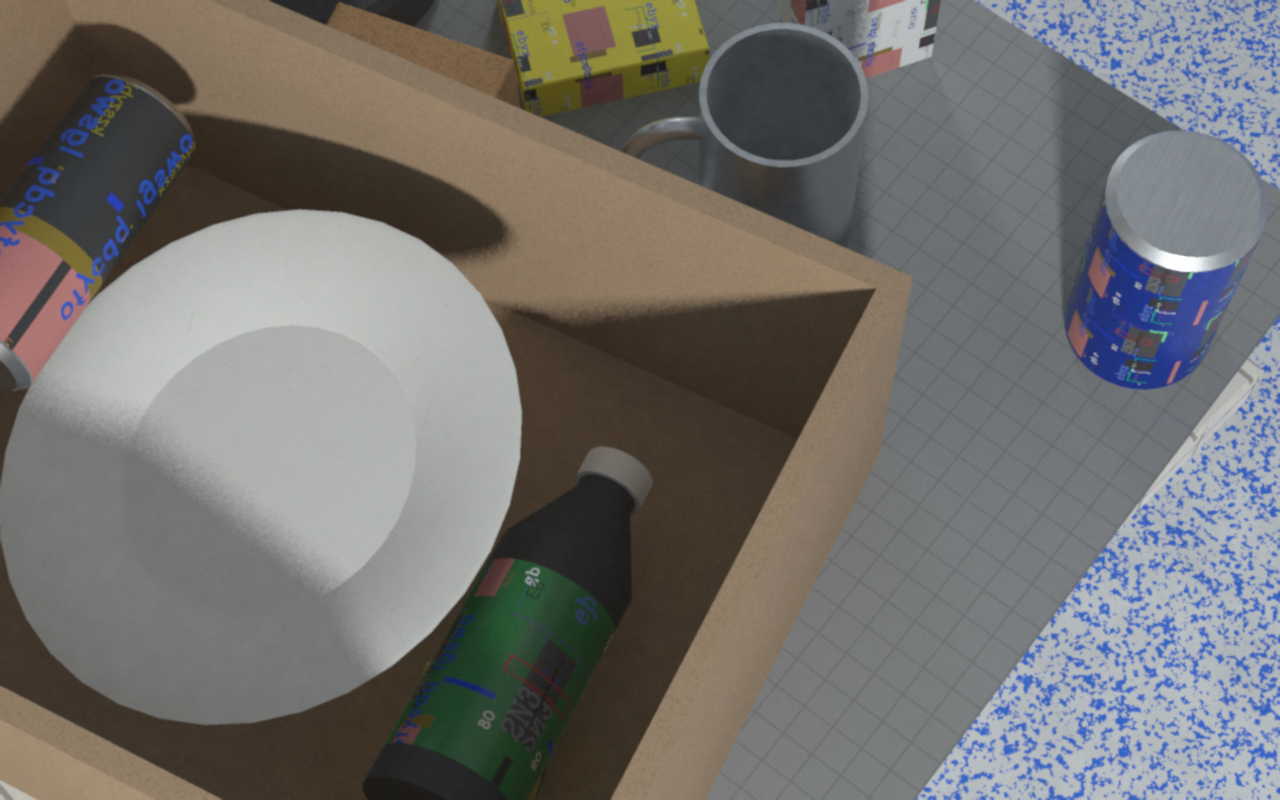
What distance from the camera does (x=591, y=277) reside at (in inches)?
38.55

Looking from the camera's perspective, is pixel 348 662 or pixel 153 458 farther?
pixel 153 458

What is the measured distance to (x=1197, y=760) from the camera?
6.227 ft

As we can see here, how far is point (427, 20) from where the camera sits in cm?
112.2

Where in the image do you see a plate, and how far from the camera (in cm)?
(260, 467), 91.9 cm

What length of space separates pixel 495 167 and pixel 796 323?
0.137 m

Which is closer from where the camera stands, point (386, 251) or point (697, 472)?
point (386, 251)

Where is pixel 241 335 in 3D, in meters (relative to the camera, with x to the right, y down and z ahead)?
(-0.164, -0.027, 0.946)

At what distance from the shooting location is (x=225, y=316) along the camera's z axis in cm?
94.7

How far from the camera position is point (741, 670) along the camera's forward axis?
2.905 ft

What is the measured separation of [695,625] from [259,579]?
19.6cm

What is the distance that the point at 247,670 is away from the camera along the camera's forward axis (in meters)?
0.875

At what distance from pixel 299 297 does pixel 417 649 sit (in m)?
0.161

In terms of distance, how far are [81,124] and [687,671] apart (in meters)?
0.353

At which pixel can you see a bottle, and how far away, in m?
[520,647], 0.885 m

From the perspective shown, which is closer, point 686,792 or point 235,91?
point 686,792

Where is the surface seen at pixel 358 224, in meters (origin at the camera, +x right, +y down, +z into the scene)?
(-0.115, -0.072, 0.939)

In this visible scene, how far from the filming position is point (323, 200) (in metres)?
1.046

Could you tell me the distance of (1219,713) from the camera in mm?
1914
